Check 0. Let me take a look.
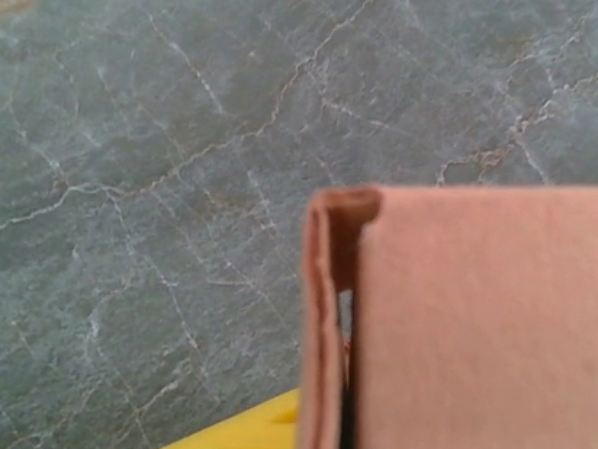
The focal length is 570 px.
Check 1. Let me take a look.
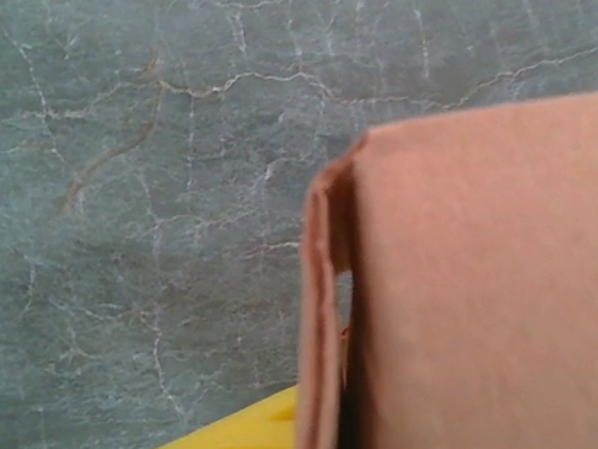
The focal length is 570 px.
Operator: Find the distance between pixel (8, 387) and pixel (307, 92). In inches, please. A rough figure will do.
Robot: 4 inches
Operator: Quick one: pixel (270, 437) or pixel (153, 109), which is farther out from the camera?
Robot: Pixel (153, 109)
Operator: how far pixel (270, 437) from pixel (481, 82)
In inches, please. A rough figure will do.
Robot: 5 inches
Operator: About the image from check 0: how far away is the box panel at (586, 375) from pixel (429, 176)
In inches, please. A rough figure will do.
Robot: 5 inches
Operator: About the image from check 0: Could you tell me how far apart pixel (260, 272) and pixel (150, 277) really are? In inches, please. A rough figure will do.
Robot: 1 inch
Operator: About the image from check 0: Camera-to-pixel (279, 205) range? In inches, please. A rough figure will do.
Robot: 6 inches
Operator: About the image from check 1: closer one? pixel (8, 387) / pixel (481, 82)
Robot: Pixel (8, 387)
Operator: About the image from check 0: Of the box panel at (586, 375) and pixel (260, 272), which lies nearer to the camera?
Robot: The box panel at (586, 375)
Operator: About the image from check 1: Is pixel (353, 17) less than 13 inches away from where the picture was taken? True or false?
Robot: True
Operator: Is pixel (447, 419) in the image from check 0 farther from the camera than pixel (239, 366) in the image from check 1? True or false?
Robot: False
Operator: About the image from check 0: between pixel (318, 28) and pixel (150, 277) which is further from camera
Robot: Pixel (318, 28)
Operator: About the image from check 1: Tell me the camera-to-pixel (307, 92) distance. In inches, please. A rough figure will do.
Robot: 6 inches
